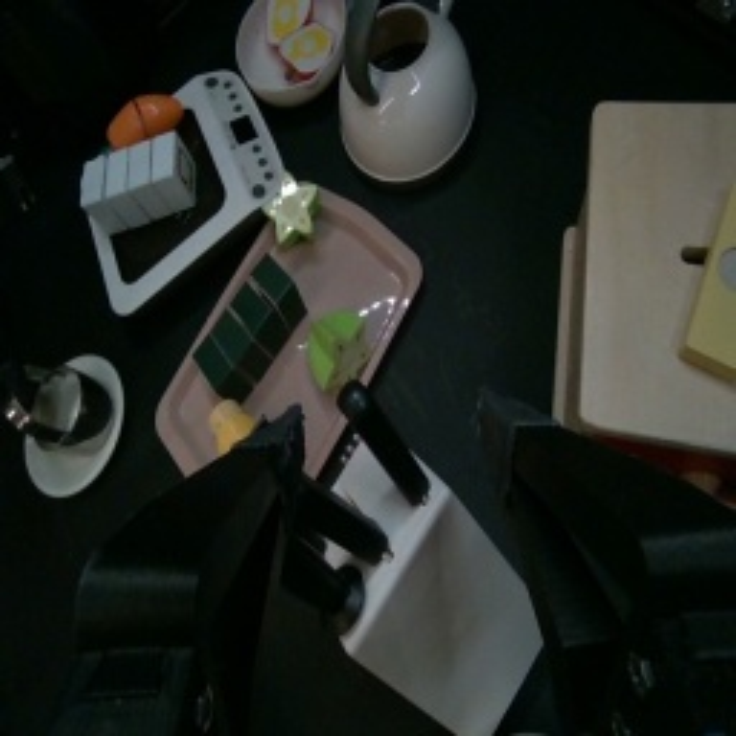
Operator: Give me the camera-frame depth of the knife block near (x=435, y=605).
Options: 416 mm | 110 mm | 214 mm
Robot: 214 mm
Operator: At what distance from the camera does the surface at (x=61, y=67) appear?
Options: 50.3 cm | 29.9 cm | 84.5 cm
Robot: 50.3 cm
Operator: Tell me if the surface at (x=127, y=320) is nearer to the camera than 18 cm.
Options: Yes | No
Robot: No
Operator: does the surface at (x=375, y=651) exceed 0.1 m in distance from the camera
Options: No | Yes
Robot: Yes
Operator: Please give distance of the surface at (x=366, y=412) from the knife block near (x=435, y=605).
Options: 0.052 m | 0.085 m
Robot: 0.085 m
